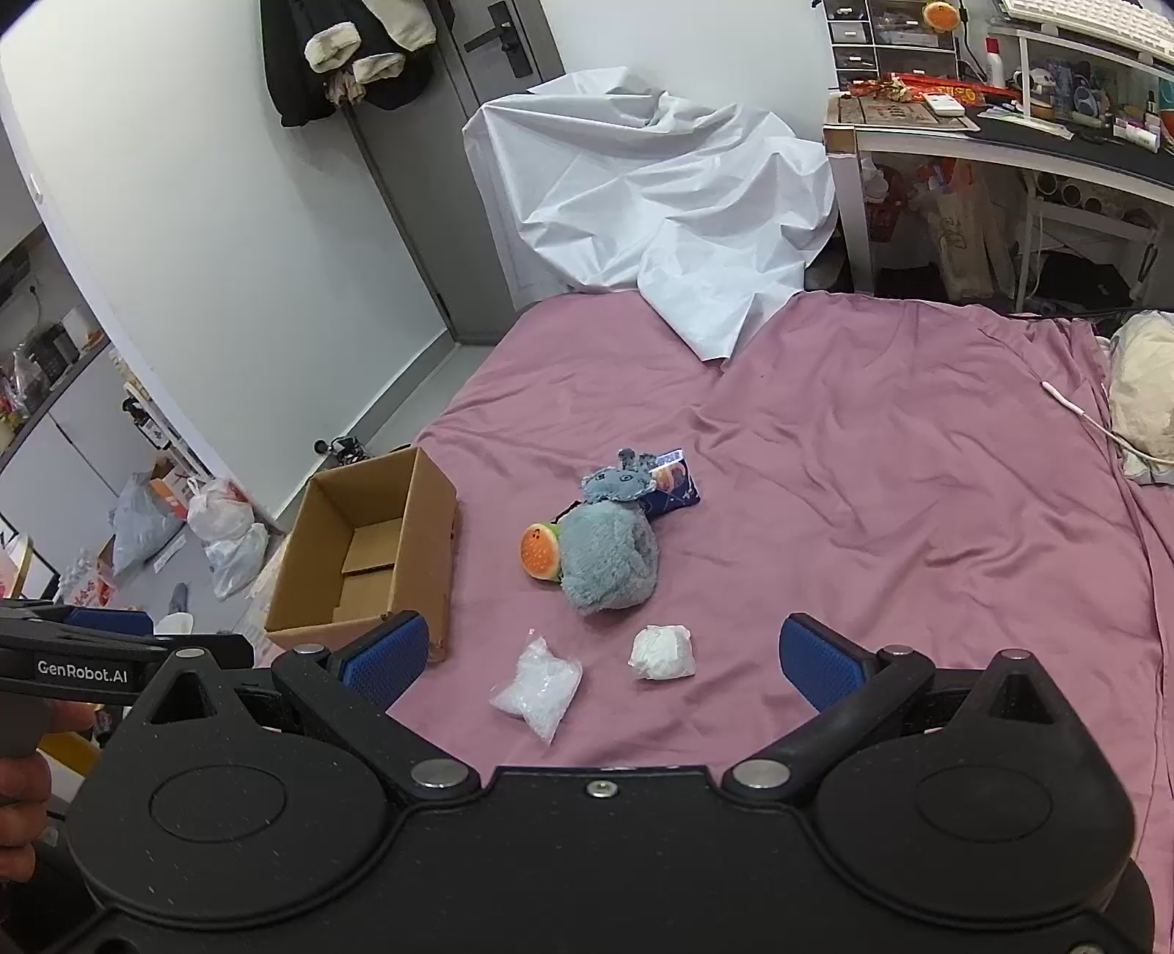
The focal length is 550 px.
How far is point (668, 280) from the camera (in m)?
0.767
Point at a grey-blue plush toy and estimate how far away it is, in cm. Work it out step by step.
Location: (609, 551)
Endpoints: (557, 532), (651, 529)
Size in the image = sqrt((651 - 557)**2 + (532 - 529)**2) = 94 px
True size ~ 7.7 cm
Depth = focal length * true size / size in the image = 550 * 7.7 / 94 = 45.1 cm
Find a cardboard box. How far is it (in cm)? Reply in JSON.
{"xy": [368, 551], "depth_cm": 59.2}
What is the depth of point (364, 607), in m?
0.543
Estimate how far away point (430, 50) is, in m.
1.017
